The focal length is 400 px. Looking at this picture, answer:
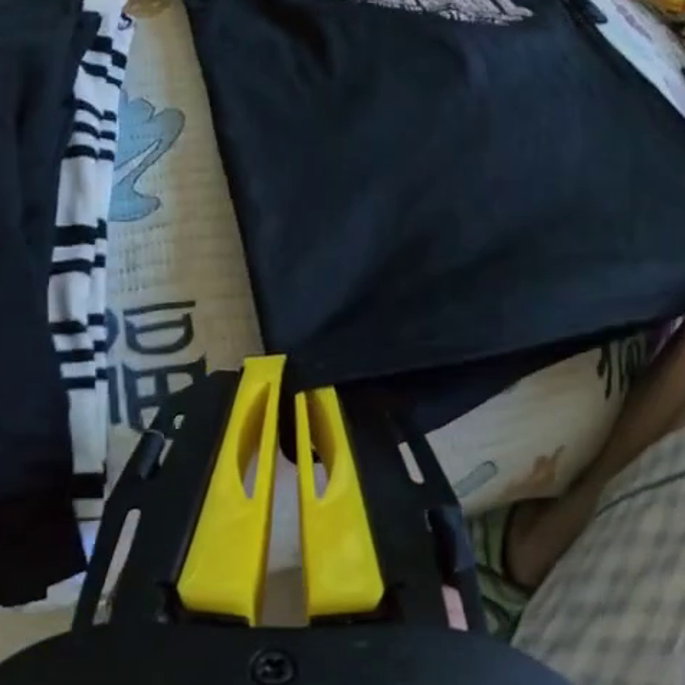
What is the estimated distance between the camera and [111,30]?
0.900 ft

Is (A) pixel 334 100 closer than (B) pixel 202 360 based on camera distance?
No

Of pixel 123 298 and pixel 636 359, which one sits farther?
pixel 636 359

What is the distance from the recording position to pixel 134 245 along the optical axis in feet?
1.022

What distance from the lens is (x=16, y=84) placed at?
0.634 feet

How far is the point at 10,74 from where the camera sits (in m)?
0.185

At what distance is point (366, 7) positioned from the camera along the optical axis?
451mm

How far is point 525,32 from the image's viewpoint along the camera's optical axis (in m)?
0.506

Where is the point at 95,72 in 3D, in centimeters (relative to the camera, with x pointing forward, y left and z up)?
(27.7, 21.7, 25.3)

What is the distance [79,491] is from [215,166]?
0.993 feet

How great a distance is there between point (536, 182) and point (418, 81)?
17.9cm

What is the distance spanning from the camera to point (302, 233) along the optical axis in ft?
1.109

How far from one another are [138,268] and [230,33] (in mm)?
312

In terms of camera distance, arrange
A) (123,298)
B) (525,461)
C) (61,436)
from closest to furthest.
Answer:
(61,436) < (123,298) < (525,461)

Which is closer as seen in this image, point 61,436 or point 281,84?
point 61,436

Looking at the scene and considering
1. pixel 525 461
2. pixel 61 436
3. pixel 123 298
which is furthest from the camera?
pixel 525 461

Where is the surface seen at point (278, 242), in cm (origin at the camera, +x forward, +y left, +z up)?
(33.0, 5.2, 8.4)

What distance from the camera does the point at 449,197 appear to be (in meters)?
0.389

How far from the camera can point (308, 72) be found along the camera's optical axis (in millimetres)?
392

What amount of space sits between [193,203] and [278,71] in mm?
194

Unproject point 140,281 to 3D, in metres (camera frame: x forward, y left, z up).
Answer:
(0.306, 0.166, 0.052)

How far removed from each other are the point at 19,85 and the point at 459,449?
1.545ft

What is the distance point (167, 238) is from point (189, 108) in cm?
15.5
